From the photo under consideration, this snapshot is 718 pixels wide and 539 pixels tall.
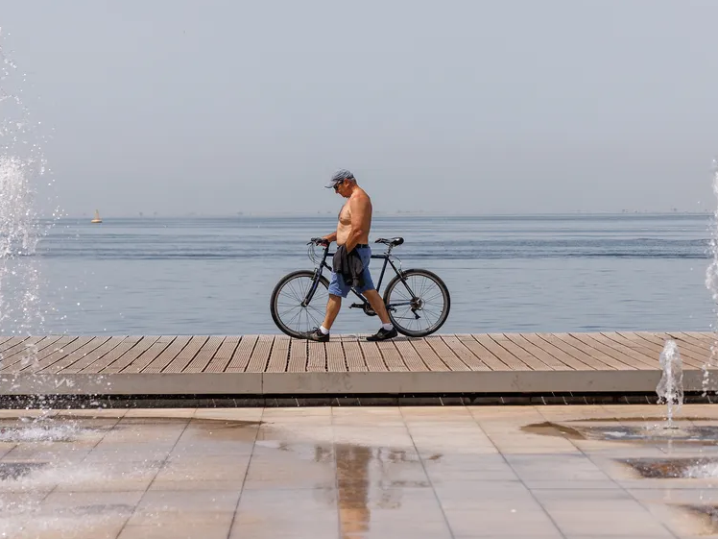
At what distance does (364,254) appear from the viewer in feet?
43.5

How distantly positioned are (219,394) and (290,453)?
231 cm

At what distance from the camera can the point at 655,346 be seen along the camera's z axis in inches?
494

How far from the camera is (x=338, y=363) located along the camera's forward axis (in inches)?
445

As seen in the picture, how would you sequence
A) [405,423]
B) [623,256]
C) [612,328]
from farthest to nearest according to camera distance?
[623,256], [612,328], [405,423]

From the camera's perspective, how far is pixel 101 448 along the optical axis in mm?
8672

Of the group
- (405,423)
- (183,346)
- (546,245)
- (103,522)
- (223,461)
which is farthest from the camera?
(546,245)

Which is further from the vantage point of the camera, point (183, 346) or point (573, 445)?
point (183, 346)

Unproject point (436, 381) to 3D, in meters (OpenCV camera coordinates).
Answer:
(0.62, 0.91, 10.47)

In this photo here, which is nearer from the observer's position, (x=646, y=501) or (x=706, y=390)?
(x=646, y=501)

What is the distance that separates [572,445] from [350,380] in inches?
95.2

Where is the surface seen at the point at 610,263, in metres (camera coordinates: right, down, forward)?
(9.37, -0.21, 48.55)

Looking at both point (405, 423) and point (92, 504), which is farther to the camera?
point (405, 423)

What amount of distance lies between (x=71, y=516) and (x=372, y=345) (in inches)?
270

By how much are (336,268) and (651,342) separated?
10.6 ft

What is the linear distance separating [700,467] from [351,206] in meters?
5.95

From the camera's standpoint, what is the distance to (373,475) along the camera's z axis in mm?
7559

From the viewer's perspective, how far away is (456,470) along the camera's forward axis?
25.2ft

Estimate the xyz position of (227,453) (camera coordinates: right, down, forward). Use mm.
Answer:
(-848, 1192, 8369)

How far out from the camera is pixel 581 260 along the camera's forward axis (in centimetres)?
5120

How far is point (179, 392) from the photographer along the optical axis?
1044cm

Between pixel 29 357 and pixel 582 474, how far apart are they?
19.9ft

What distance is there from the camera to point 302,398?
1067 cm
